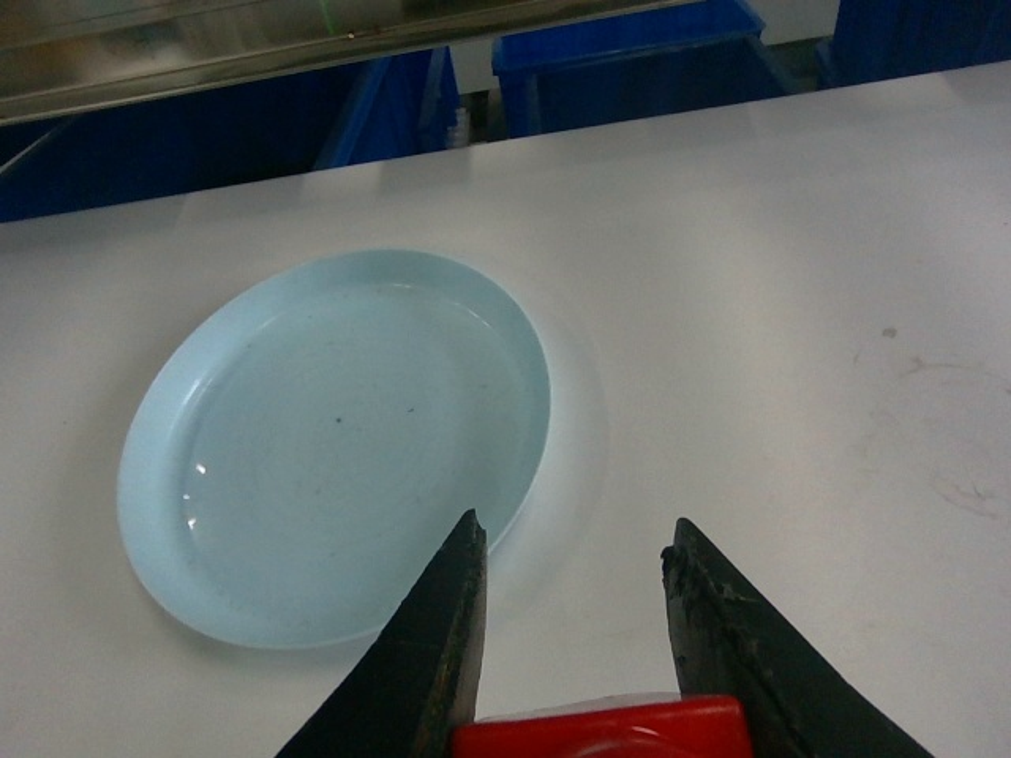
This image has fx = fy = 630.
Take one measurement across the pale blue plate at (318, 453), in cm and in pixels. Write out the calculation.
Real size ≈ 18.5 cm
Opposite edges: (142, 582), (519, 308)
Size in pixels = √((519 - 142)² + (582 - 308)²) = 466 px
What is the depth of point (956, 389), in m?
0.251
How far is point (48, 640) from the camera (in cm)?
24.7
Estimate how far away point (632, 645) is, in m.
0.214
